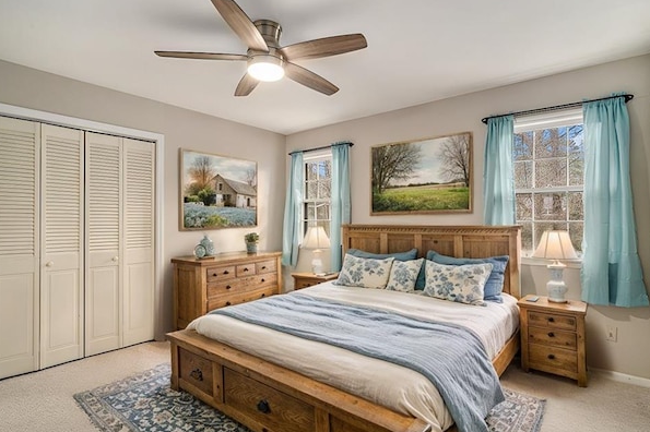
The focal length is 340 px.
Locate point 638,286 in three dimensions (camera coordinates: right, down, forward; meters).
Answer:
(2.46, 0.55, 2.63)

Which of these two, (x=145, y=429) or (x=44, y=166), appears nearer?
(x=145, y=429)

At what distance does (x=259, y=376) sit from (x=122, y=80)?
120 inches

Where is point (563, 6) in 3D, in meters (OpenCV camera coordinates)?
(1.51, -1.33, 2.14)

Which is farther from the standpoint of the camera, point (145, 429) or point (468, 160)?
point (468, 160)

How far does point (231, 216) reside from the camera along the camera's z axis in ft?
15.2

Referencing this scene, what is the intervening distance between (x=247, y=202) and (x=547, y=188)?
3.60 m

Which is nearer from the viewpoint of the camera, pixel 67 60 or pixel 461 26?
pixel 461 26

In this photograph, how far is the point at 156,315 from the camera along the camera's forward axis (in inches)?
156

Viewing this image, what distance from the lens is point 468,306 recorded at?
280cm

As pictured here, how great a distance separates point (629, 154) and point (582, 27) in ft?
3.65

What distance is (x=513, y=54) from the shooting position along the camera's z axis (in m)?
2.75

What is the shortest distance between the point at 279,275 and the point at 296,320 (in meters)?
2.28

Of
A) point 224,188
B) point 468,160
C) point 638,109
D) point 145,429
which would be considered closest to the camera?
point 145,429

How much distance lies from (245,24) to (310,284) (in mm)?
3041

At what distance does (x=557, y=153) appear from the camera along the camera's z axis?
3183 mm

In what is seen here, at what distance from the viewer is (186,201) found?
4.21 metres

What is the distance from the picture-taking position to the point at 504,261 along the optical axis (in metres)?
3.13

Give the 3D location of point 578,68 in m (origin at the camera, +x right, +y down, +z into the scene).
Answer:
(2.23, -1.30, 2.98)

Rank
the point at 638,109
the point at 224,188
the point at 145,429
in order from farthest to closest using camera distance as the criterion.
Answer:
the point at 224,188, the point at 638,109, the point at 145,429

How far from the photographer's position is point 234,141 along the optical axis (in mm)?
4734

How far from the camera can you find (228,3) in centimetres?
175

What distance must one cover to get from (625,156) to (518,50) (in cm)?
121
